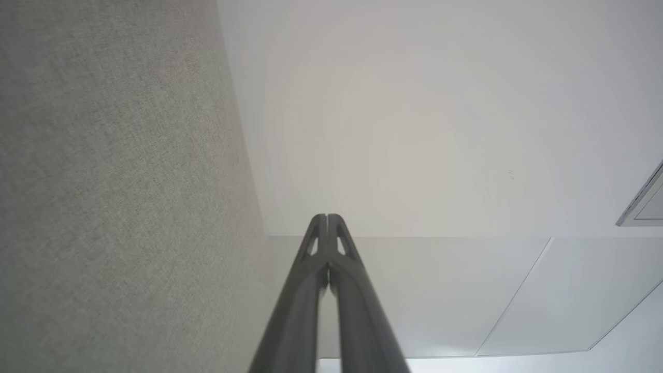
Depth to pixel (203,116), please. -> 24.9 centimetres
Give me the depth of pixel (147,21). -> 17.7 centimetres
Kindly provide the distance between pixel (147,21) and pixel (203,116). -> 9.0 centimetres
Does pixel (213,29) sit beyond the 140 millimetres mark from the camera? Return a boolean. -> true
